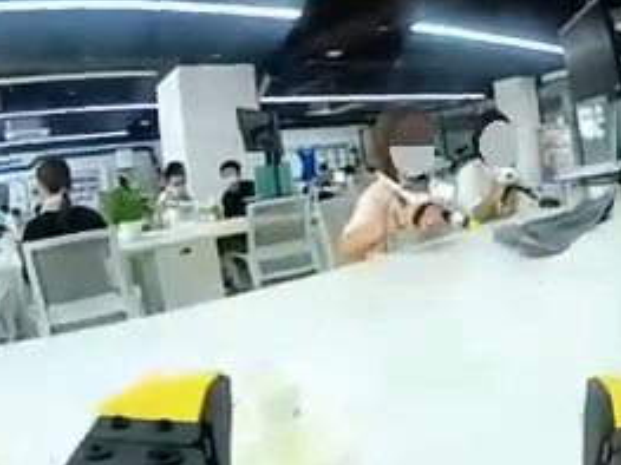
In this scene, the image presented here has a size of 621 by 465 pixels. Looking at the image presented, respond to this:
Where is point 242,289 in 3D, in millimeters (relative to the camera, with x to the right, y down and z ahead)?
(-456, 375, 3256)

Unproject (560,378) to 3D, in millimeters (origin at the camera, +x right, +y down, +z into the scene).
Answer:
(263, 170, 481)

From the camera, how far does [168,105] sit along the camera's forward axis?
19.768ft

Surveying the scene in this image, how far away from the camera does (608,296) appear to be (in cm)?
69.0

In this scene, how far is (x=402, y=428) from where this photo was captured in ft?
1.531

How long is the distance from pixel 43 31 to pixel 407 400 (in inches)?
190.10

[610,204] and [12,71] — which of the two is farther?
[12,71]

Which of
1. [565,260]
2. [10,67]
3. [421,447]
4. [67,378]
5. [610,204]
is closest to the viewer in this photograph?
[421,447]

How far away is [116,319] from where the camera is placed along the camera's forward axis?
2.104 meters

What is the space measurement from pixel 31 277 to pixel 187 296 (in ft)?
3.613

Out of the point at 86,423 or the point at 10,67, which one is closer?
the point at 86,423

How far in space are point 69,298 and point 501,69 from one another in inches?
217.88

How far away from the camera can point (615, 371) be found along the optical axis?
1.492 feet

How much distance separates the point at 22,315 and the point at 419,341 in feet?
7.222

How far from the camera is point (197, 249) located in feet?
9.441

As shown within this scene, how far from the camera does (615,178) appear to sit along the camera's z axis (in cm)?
168.2

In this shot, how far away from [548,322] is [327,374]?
1.063ft

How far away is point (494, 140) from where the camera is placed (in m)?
2.312

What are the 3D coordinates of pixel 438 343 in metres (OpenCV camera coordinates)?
(0.175, 0.162, 0.685)

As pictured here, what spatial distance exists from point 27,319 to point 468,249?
2102 millimetres

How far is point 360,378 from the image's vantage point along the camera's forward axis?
0.613 metres

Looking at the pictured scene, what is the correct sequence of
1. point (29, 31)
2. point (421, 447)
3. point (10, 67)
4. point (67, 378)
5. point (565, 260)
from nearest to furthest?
point (421, 447) < point (67, 378) < point (565, 260) < point (29, 31) < point (10, 67)

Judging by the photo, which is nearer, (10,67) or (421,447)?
(421,447)
